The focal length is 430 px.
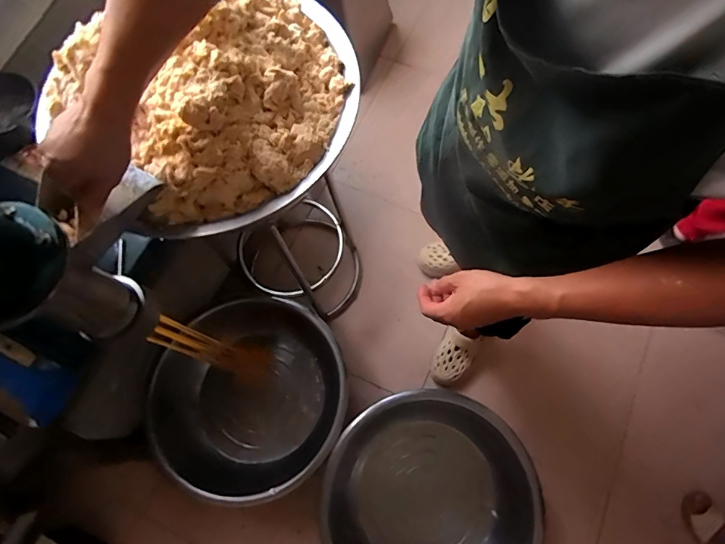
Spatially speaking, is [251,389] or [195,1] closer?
[195,1]

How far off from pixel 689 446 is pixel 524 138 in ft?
4.197

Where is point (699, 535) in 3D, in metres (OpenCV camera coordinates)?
(0.888, 0.691, 1.074)

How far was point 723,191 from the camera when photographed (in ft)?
0.830

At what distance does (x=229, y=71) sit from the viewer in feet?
1.772

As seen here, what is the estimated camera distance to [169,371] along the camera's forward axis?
121.9 centimetres

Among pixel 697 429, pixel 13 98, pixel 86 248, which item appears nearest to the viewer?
pixel 86 248

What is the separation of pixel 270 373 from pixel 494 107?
1193mm

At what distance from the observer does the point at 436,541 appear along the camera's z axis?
1149 millimetres

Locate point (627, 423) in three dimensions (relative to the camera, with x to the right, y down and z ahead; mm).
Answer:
(758, 431, 1175)

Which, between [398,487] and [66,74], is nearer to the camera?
[66,74]

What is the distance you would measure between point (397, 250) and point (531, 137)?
1068 mm

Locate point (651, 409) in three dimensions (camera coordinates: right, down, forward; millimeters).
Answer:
(831, 394, 1176)

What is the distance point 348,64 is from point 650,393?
1.201 m

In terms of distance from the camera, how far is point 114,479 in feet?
3.977

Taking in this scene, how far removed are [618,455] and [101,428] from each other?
1.352m

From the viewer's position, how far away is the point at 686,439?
1.165 meters

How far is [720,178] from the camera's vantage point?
0.249 m

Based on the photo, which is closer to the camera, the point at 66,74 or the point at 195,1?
the point at 195,1

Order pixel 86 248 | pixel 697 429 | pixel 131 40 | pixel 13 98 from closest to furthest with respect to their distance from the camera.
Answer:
pixel 131 40 → pixel 86 248 → pixel 13 98 → pixel 697 429

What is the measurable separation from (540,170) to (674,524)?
49.73 inches

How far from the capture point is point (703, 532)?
1.071 metres

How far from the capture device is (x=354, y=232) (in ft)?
4.645
